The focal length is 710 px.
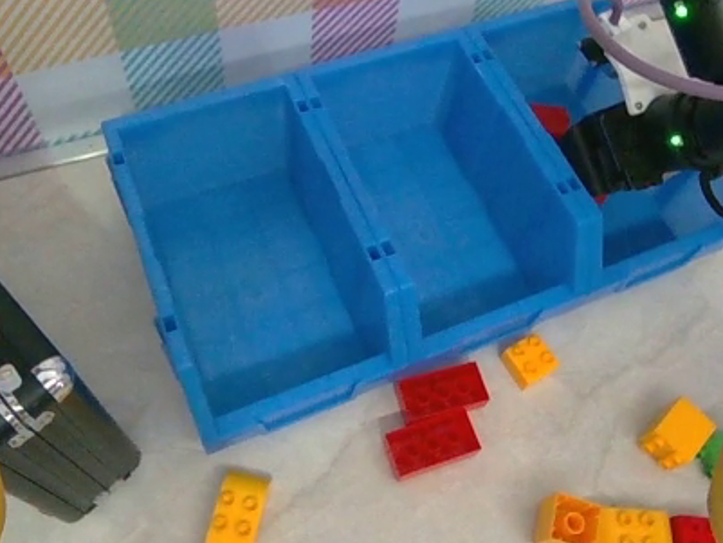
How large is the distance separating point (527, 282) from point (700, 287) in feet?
0.52

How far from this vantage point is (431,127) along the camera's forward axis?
66.7cm

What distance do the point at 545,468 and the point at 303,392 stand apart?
19.5 cm

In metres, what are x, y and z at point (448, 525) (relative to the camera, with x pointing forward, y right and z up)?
(0.521, 0.061, -0.180)

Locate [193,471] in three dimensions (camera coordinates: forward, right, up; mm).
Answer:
(521, -121, -143)

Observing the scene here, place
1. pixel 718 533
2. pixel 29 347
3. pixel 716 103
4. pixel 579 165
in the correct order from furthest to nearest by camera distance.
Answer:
1. pixel 579 165
2. pixel 716 103
3. pixel 29 347
4. pixel 718 533

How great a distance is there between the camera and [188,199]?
0.61 m

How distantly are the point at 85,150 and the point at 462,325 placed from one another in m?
0.38

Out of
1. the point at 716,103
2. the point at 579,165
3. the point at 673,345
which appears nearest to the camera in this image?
the point at 716,103

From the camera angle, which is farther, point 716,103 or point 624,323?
point 624,323

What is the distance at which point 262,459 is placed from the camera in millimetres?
529

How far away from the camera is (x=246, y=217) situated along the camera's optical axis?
61.0cm

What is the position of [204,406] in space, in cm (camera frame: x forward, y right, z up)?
(46.1, -10.1, -8.6)

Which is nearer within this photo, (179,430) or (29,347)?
(29,347)

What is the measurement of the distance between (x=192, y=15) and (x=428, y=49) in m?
0.20

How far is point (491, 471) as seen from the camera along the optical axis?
540 millimetres

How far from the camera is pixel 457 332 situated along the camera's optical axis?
526 mm

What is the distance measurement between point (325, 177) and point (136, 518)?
0.901ft

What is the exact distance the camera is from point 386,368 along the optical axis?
510 mm

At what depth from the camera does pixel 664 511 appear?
1.762 feet

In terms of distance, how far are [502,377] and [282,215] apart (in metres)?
0.23

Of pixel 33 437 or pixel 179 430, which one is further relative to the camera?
pixel 179 430

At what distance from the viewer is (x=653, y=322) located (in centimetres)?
60.6
